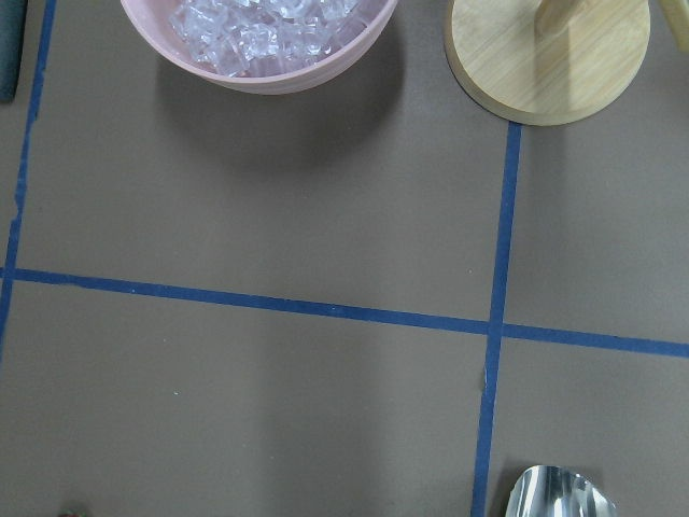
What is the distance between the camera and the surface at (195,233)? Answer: 0.405 m
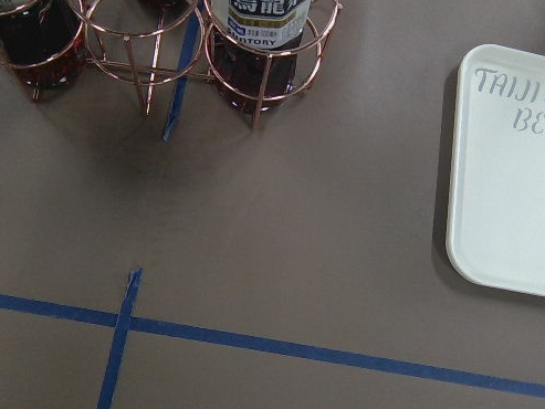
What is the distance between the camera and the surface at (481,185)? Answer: 0.440 m
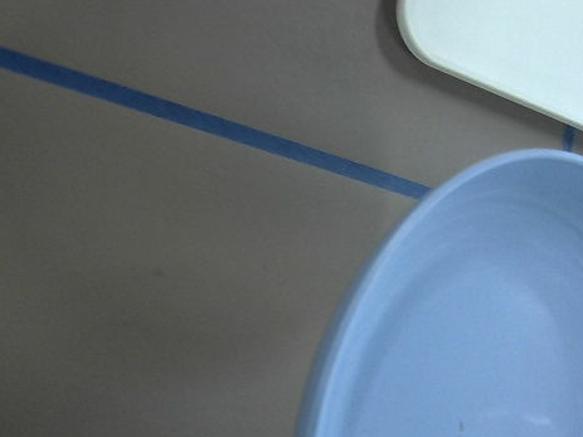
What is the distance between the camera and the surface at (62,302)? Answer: 0.278 m
